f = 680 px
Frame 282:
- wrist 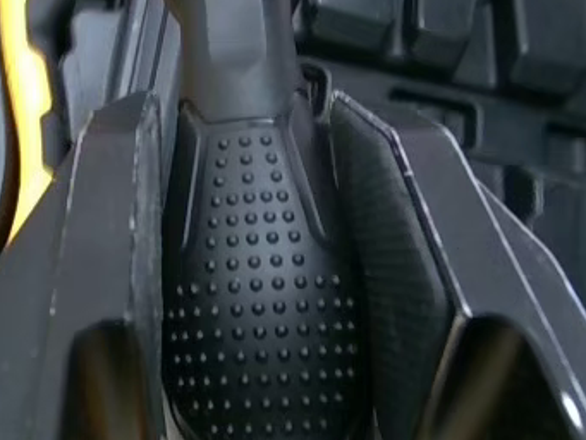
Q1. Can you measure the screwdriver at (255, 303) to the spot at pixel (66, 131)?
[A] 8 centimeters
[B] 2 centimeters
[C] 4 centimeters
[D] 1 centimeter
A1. A

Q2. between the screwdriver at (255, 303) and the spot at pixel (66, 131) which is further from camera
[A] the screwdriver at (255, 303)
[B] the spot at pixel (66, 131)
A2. B

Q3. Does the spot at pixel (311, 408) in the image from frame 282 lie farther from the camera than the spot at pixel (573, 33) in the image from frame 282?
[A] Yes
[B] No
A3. B

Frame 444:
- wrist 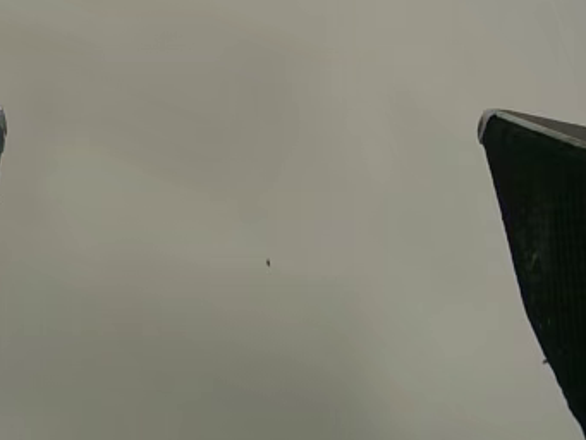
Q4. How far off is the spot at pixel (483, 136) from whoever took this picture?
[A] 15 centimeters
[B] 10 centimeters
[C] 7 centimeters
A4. B

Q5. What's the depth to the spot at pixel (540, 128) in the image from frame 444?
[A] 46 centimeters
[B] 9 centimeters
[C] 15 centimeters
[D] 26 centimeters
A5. B

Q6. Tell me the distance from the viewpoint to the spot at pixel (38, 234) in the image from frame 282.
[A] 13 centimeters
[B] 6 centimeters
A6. B

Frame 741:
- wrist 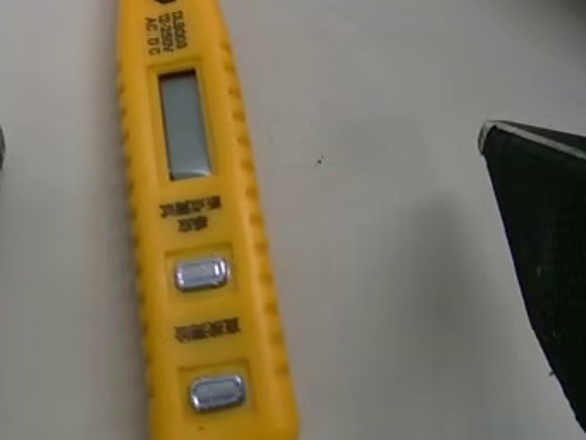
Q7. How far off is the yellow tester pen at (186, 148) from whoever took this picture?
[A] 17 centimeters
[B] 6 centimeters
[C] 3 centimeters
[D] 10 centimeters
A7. D

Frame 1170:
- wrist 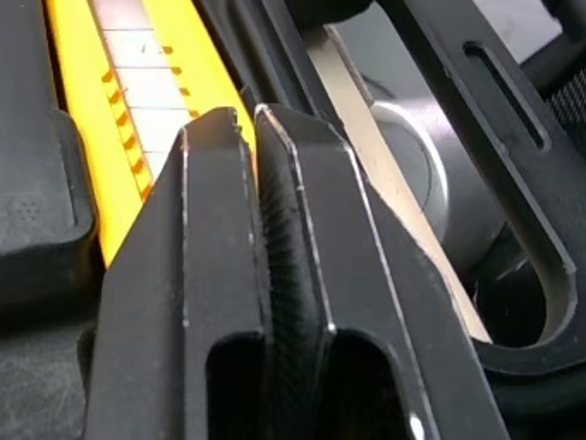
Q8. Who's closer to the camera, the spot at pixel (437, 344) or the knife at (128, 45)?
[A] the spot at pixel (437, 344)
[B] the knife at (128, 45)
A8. A

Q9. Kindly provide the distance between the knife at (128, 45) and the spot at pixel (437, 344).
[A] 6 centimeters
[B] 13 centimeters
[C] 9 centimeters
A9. C

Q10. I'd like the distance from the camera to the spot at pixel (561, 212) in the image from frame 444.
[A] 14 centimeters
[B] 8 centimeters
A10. B

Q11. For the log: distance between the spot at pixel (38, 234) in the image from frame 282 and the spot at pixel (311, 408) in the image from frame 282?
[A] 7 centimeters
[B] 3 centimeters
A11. B

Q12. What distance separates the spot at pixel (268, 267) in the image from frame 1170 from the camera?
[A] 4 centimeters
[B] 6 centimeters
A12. B

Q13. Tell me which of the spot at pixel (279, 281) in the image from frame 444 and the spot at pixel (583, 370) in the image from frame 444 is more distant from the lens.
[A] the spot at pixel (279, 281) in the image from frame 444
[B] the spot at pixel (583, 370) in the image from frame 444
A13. A

